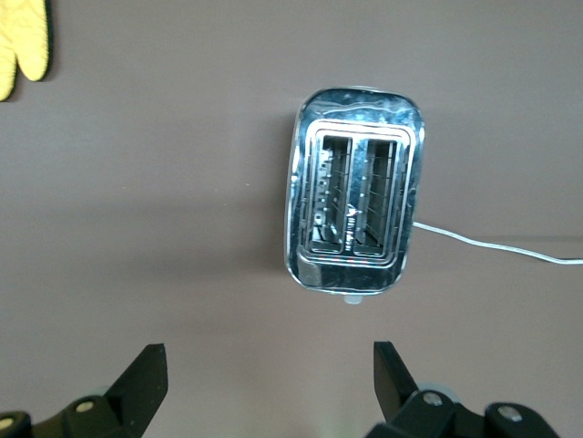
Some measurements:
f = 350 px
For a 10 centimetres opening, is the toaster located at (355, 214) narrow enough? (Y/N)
N.
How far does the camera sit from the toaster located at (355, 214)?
Estimated at 42.2 centimetres.
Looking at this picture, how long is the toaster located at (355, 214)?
It comes to about 24.6 centimetres.
